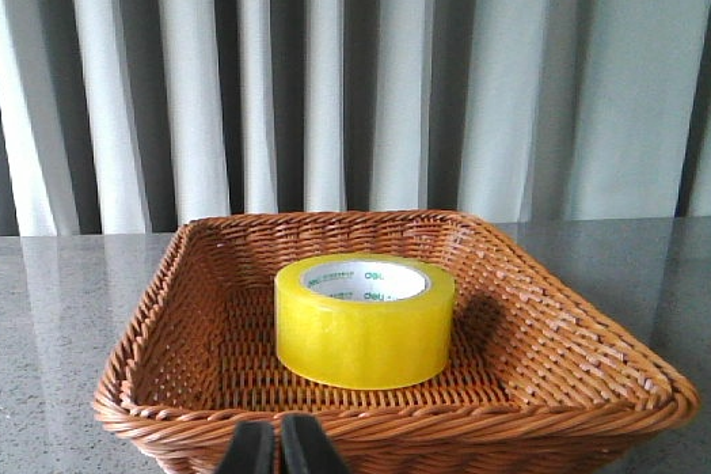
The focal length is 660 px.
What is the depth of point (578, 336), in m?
0.342
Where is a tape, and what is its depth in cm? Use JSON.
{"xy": [362, 319], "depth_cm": 37.3}
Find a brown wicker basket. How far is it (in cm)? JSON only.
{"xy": [547, 391], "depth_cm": 35.1}
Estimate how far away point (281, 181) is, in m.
0.782
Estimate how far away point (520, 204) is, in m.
0.776
